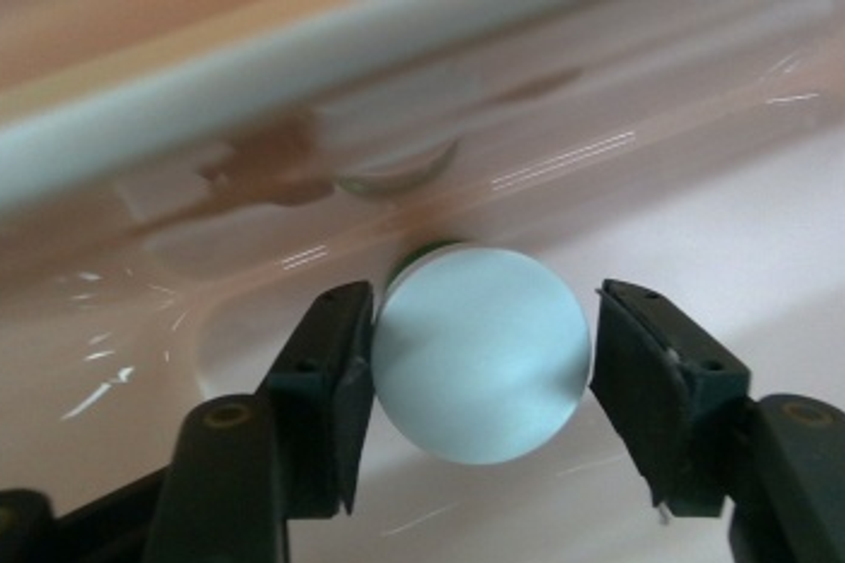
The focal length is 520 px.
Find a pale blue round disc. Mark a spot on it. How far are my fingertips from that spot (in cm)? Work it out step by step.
Where the fingertips would meet: pixel (480, 323), depth ≈ 11.4 cm
Pale blue round disc: pixel (480, 362), depth ≈ 9.1 cm
Forward = object depth − fingertip depth = 9.1 − 11.4 = -2.3 cm
Right of the fingertips ≈ -0.2 cm
Down from the fingertips ≈ 0.5 cm
Distance = √(forward² + right² + down²) = √((-2.3)² + (-0.2)² + 0.5²) = 2.4 cm
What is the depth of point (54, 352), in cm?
14.4
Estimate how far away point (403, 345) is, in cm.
9.1
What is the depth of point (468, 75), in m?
0.134
